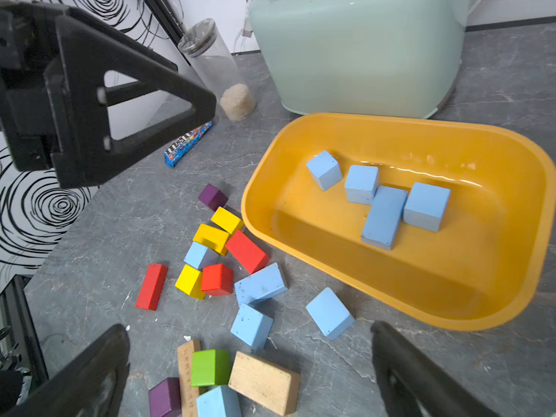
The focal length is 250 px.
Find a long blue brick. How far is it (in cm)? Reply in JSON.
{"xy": [261, 283], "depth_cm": 29.3}
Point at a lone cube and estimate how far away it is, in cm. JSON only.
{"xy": [329, 312], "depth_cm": 23.1}
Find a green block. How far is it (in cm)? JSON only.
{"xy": [211, 367], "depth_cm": 25.7}
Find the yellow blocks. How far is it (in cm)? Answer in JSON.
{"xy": [212, 237], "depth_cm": 36.3}
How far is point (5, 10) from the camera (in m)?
0.097
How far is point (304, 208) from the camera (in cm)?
32.6
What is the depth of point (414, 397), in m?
0.073
